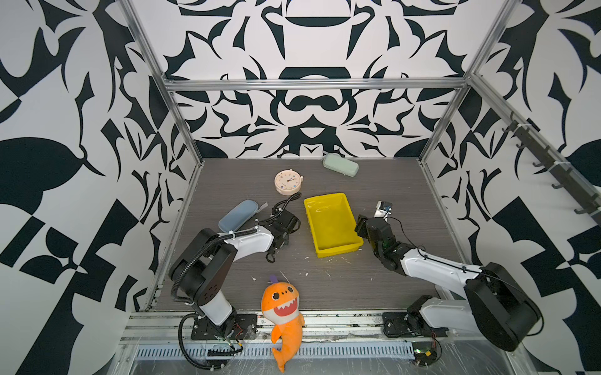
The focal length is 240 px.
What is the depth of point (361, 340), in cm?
73.4
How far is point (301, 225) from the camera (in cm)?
79.1
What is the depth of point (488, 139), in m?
0.852
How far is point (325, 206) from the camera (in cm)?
104.4
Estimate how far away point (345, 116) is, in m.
1.093
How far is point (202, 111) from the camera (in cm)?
106.6
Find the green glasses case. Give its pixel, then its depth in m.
(348, 168), 1.168 m
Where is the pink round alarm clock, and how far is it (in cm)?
(288, 182), 110.7 cm
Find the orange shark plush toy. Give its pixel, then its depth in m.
(279, 301), 0.719 m
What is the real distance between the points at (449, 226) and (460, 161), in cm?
28.7
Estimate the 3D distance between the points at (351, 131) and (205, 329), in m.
0.983
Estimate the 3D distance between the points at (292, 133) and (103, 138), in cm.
72.2
